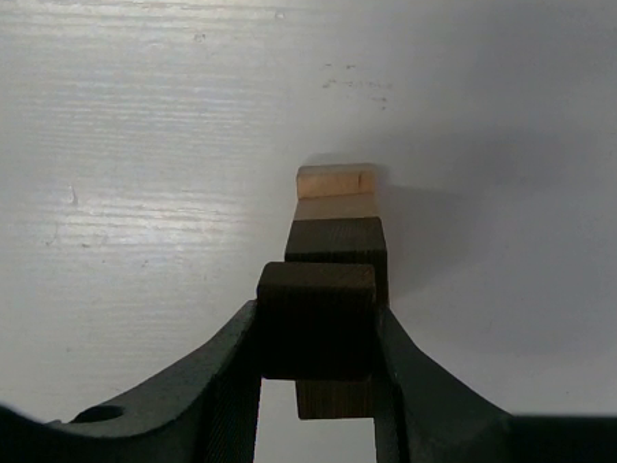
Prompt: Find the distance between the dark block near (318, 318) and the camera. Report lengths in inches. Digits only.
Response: 5.3

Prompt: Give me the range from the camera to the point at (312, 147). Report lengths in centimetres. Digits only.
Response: 21.7

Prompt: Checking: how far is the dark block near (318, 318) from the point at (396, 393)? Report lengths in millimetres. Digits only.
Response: 53

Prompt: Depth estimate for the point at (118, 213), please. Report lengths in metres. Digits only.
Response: 0.232

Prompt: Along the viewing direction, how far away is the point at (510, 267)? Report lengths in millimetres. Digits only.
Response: 230

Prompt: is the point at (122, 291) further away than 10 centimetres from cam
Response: yes

